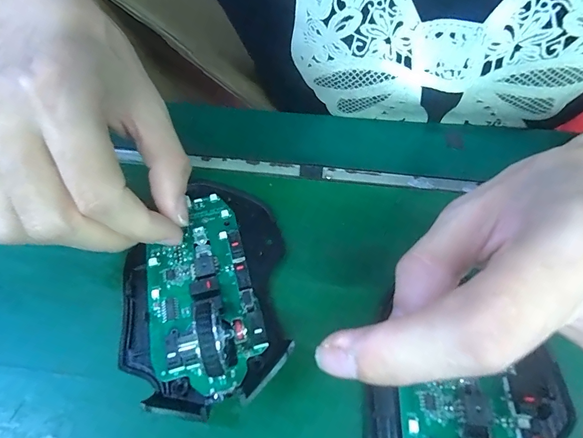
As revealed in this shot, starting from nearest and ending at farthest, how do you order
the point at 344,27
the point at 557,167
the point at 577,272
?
the point at 577,272
the point at 557,167
the point at 344,27

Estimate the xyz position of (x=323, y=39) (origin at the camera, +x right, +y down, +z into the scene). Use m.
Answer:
(0.018, -0.098, 0.194)

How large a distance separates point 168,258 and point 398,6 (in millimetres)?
174

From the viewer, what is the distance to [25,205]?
12.6cm

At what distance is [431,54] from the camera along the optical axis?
0.632ft

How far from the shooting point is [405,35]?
191mm

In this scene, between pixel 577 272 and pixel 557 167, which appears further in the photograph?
pixel 557 167

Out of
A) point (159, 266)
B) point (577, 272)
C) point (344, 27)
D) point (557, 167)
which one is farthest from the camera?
point (344, 27)

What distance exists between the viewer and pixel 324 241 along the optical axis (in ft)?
0.61

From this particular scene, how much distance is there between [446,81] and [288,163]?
3.87 inches

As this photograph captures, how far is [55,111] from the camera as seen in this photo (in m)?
0.12

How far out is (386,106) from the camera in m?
0.22

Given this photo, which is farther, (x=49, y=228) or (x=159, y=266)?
(x=159, y=266)

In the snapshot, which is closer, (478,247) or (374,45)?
(478,247)

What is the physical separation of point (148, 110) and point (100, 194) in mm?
51

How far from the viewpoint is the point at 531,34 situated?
0.540 feet

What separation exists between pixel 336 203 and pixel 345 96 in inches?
2.70

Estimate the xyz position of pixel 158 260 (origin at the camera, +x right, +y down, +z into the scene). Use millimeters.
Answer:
(-63, 20, 169)

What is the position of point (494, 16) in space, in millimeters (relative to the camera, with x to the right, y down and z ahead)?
(98, -97, 170)

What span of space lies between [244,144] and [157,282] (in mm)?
101

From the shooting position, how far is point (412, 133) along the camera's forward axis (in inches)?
9.34

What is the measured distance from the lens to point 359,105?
223mm

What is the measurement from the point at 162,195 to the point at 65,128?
0.05 metres
